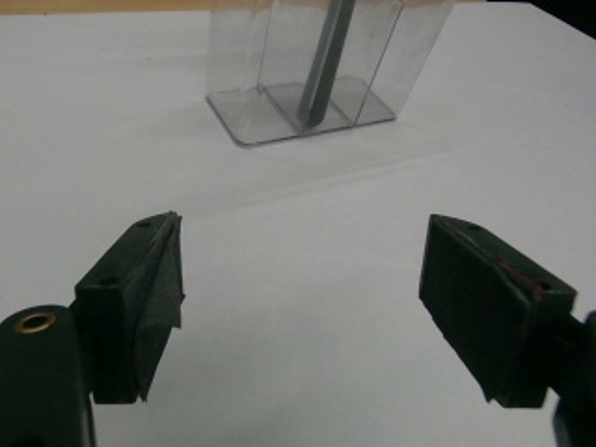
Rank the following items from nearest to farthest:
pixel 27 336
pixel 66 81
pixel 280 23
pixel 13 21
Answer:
pixel 27 336
pixel 280 23
pixel 66 81
pixel 13 21

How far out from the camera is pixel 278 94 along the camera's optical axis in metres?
0.218

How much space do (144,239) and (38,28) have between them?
0.282 metres

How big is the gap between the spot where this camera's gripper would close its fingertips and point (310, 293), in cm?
7.0

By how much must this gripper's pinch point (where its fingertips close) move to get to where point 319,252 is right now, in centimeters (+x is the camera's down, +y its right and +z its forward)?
(0.7, 1.0, 8.3)

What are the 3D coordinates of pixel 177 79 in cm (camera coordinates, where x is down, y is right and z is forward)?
(-9.9, -8.3, 27.0)

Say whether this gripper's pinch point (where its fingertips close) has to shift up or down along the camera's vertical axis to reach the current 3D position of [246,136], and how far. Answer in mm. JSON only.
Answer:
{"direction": "up", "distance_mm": 57}

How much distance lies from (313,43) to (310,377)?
0.515 ft

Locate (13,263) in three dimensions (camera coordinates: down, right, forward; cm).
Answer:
(1.6, -11.3, 14.9)

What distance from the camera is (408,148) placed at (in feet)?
0.913

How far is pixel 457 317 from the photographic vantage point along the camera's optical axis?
0.089 meters

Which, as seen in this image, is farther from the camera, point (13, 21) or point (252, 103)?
point (13, 21)

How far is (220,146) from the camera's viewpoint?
233 mm

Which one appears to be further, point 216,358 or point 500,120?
point 500,120

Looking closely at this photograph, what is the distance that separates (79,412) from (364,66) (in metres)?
0.229

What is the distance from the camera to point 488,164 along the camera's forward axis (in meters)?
0.289

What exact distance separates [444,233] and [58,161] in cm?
18.5

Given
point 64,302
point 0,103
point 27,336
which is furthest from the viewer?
point 0,103

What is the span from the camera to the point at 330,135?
0.267 m

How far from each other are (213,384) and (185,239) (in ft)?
0.220

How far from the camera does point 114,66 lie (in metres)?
0.262

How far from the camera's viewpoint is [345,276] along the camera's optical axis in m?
0.190

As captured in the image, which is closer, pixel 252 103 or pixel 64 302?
pixel 64 302

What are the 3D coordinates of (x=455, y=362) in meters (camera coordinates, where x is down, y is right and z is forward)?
(0.058, 0.065, 0.174)

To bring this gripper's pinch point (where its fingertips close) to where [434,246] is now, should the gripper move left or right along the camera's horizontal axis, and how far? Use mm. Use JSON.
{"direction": "right", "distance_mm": 32}

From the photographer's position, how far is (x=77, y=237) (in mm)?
165

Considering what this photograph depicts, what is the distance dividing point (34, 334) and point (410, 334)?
15.0 centimetres
